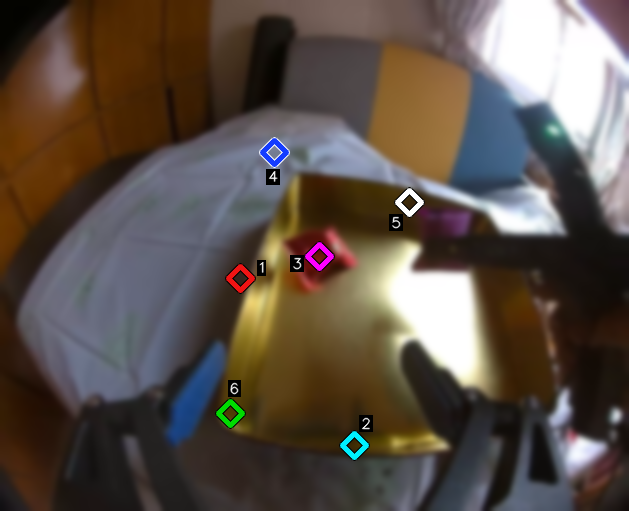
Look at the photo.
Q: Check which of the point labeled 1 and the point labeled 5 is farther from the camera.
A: The point labeled 5
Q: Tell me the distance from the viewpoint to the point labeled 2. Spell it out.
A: Fourteen centimetres
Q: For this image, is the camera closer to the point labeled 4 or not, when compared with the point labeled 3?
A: No
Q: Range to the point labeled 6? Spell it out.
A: Thirteen centimetres
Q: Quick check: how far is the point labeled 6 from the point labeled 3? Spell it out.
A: Sixteen centimetres
